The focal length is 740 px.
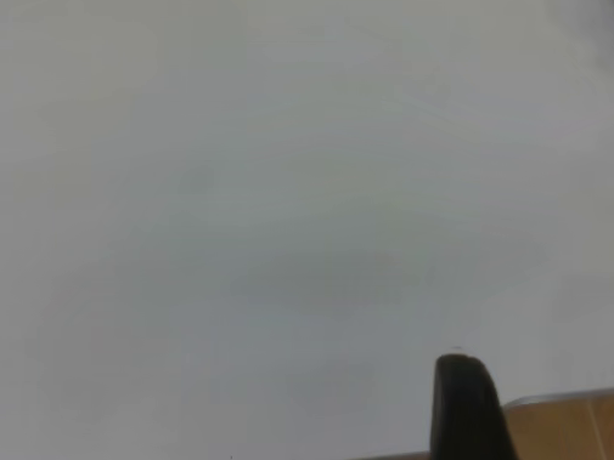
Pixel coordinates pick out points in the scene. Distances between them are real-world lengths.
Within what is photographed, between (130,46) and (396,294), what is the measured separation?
0.930ft

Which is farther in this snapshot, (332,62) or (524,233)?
(332,62)

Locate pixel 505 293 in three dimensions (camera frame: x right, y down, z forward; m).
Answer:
(0.125, 0.040, 0.467)

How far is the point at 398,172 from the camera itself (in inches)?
20.12

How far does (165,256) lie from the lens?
49.5cm

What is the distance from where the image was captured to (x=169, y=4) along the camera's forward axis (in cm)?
59.3

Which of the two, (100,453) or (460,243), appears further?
(460,243)

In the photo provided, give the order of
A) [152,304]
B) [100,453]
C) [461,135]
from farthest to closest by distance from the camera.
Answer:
[461,135], [152,304], [100,453]

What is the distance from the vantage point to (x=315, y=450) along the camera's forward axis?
433 millimetres

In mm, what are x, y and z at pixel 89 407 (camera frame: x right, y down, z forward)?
(-130, 107, 454)

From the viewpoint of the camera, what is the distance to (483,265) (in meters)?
0.476

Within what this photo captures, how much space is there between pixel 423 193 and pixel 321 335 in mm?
122

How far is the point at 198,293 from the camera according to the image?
0.482 metres

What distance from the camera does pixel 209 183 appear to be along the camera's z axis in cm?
51.8

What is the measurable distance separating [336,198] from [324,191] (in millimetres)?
10

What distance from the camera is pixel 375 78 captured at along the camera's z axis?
548 mm

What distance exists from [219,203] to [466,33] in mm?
227

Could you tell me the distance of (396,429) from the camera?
0.432m

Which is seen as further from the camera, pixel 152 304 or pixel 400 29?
pixel 400 29

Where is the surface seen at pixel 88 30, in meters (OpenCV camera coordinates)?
(-0.168, -0.154, 0.586)

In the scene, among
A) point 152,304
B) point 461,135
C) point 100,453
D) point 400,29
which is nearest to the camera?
point 100,453

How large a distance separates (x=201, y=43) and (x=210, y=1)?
41 millimetres
